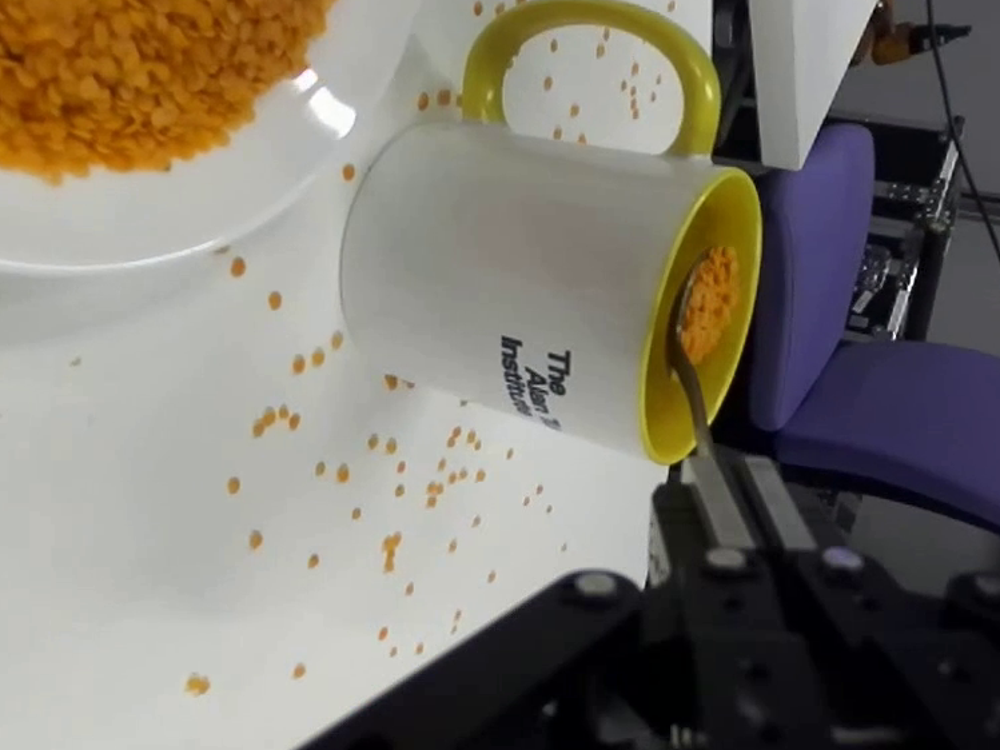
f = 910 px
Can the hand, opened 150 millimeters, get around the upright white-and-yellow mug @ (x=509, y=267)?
Yes.
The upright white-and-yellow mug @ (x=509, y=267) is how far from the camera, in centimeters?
22.9 centimeters.
